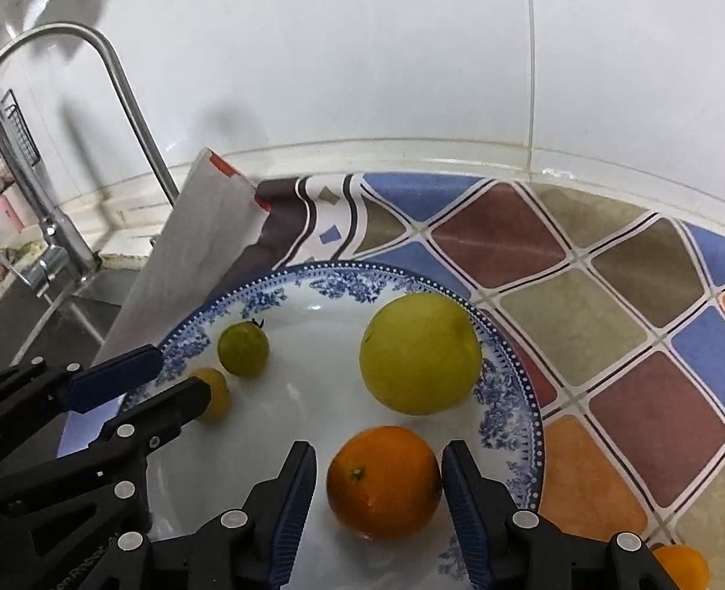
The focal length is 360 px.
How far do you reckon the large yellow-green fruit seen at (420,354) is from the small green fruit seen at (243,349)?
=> about 9.4 centimetres
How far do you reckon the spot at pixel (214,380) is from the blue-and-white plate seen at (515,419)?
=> about 14.0 centimetres
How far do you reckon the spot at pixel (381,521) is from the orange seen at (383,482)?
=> about 1.3 centimetres
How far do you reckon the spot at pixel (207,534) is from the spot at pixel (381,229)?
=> about 22.4 centimetres
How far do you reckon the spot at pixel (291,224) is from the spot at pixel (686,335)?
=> about 29.0 centimetres
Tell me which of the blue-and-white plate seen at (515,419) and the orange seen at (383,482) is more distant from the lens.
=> the blue-and-white plate
